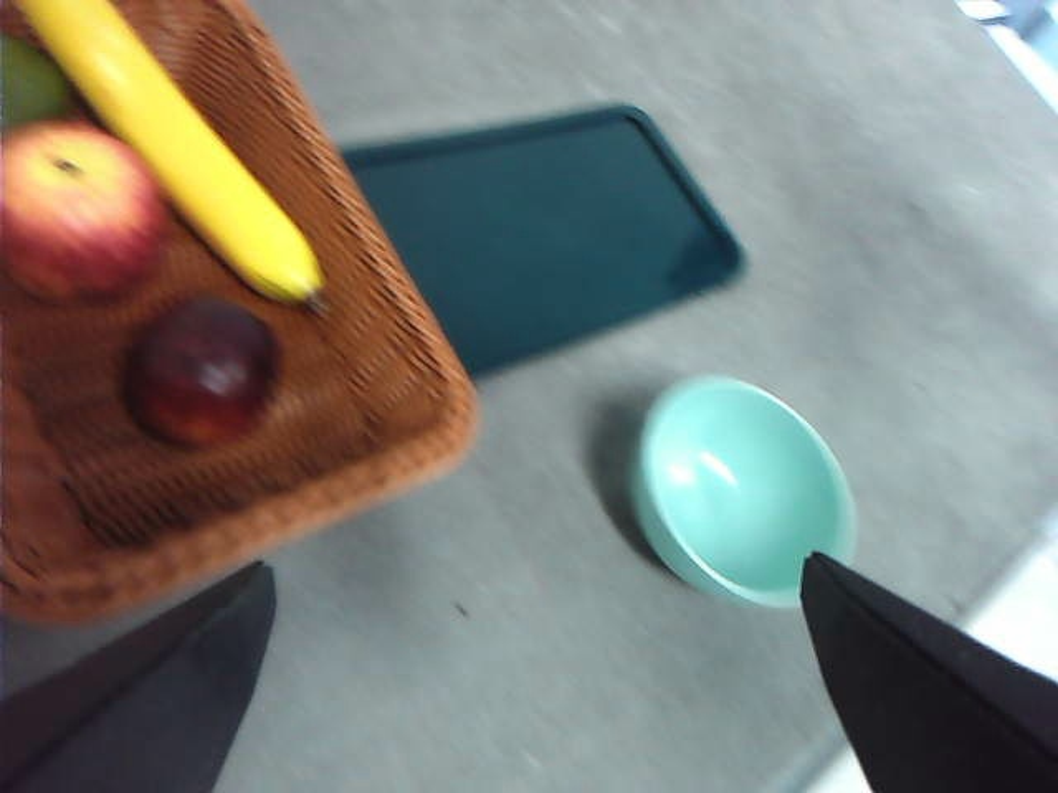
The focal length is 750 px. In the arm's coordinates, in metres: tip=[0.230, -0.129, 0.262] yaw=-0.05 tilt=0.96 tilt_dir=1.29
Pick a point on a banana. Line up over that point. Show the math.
Banana: pixel (174, 139)
Spot straight below the gripper: (368, 764)
Offset right in the image ~ -0.130 m
Offset up in the image ~ 0.253 m
Image right, in the arm's axes = (cos(yaw), sin(yaw)) = (cos(-0.05), sin(-0.05)) = (0.999, -0.050)
Image up, in the arm's axes = (-sin(yaw), cos(yaw)) = (0.050, 0.999)
Move = offset right * image right + offset up * image up = -0.130 * (0.999, -0.050) + 0.253 * (0.050, 0.999) = (-0.117, 0.259) m
Target = tip + move = (0.230, -0.129) + (-0.117, 0.259) = (0.113, 0.130) m
Length of the move = sqrt((-0.117)**2 + 0.259**2) = 0.284 m
Already lined up (within 0.02 m)? 0.284 >= 0.02, so no
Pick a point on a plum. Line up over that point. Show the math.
Plum: pixel (204, 372)
Spot straight below the gripper: (368, 764)
Offset right in the image ~ -0.090 m
Offset up in the image ~ 0.129 m
Image right, in the arm's axes = (cos(yaw), sin(yaw)) = (cos(-0.05), sin(-0.05)) = (0.999, -0.050)
Image up, in the arm's axes = (-sin(yaw), cos(yaw)) = (0.050, 0.999)
Move = offset right * image right + offset up * image up = -0.090 * (0.999, -0.050) + 0.129 * (0.050, 0.999) = (-0.083, 0.133) m
Target = tip + move = (0.230, -0.129) + (-0.083, 0.133) = (0.147, 0.004) m
Length of the move = sqrt((-0.083)**2 + 0.133**2) = 0.157 m
Already lined up (within 0.02 m)? 0.157 >= 0.02, so no
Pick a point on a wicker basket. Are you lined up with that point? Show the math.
Wicker basket: pixel (389, 354)
Spot straight below the gripper: (368, 764)
Offset right in the image ~ -0.018 m (measured parallel to the ground, though from here the point appears right of the landing spot)
Offset up in the image ~ 0.172 m
Image right, in the arm's axes = (cos(yaw), sin(yaw)) = (cos(-0.05), sin(-0.05)) = (0.999, -0.050)
Image up, in the arm's axes = (-sin(yaw), cos(yaw)) = (0.050, 0.999)
Move = offset right * image right + offset up * image up = -0.018 * (0.999, -0.050) + 0.172 * (0.050, 0.999) = (-0.009, 0.173) m
Target = tip + move = (0.230, -0.129) + (-0.009, 0.173) = (0.221, 0.044) m
Length of the move = sqrt((-0.009)**2 + 0.173**2) = 0.173 m
Lined up (within 0.02 m)? 0.173 >= 0.02, so no
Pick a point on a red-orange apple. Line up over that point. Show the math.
Red-orange apple: pixel (71, 205)
Spot straight below the gripper: (368, 764)
Offset right in the image ~ -0.150 m
Offset up in the image ~ 0.186 m
Image right, in the arm's axes = (cos(yaw), sin(yaw)) = (cos(-0.05), sin(-0.05)) = (0.999, -0.050)
Image up, in the arm's axes = (-sin(yaw), cos(yaw)) = (0.050, 0.999)
Move = offset right * image right + offset up * image up = -0.150 * (0.999, -0.050) + 0.186 * (0.050, 0.999) = (-0.141, 0.193) m
Target = tip + move = (0.230, -0.129) + (-0.141, 0.193) = (0.089, 0.064) m
Length of the move = sqrt((-0.141)**2 + 0.193**2) = 0.239 m
Already lined up (within 0.02 m)? 0.239 >= 0.02, so no
